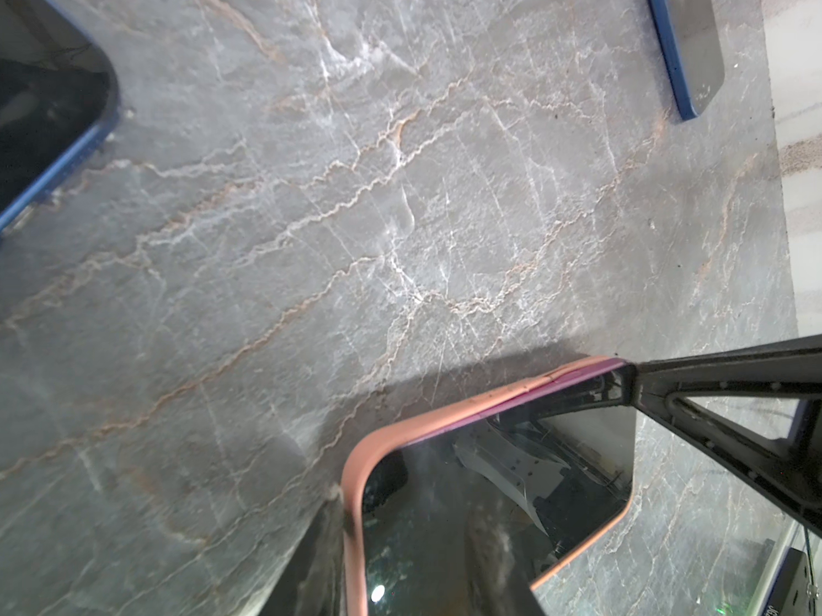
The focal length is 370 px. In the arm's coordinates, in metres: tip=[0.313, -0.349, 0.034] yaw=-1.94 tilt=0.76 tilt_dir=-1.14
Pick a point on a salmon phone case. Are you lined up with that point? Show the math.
Salmon phone case: at (416, 429)
Where the gripper would land if lowered straight down: (375, 499)
Gap right in the image ≈ 0.014 m
Gap up in the image ≈ 0.017 m
Image right, in the arm's axes = (cos(yaw), sin(yaw)) = (cos(-1.94), sin(-1.94)) = (-0.361, -0.933)
Image up, in the arm's axes = (-sin(yaw), cos(yaw)) = (0.933, -0.361)
Move = gap right · image right + gap up · image up = 0.014 · (-0.361, -0.933) + 0.017 · (0.933, -0.361) = (0.011, -0.019) m
New position = tip + move = (0.313, -0.349) + (0.011, -0.019) = (0.324, -0.368) m
Length of the move = √(0.011² + (-0.019)²) = 0.022 m
Lined up (within 0.02 m)? 0.022 ≥ 0.02, so no
